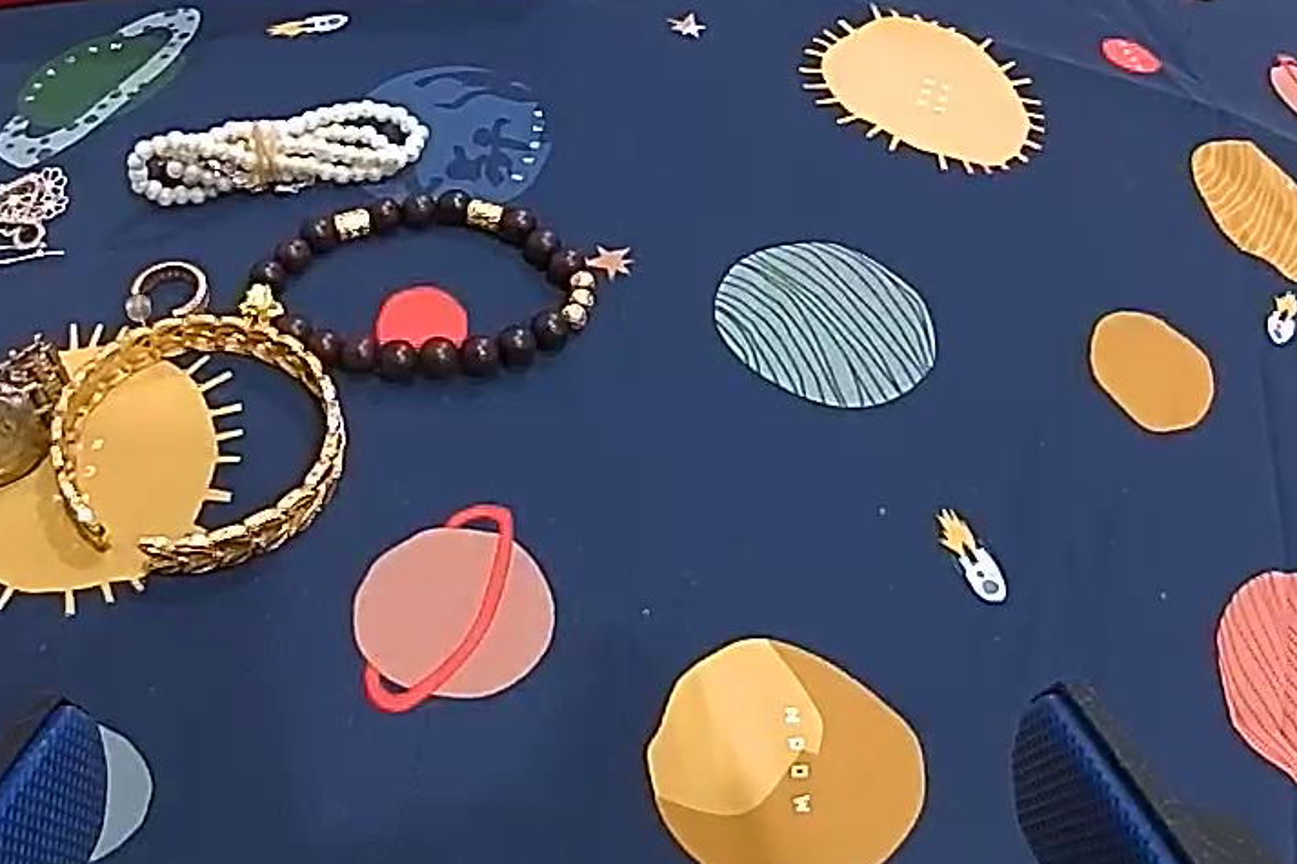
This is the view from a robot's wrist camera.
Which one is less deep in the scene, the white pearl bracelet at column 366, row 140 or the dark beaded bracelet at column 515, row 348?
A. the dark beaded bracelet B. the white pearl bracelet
A
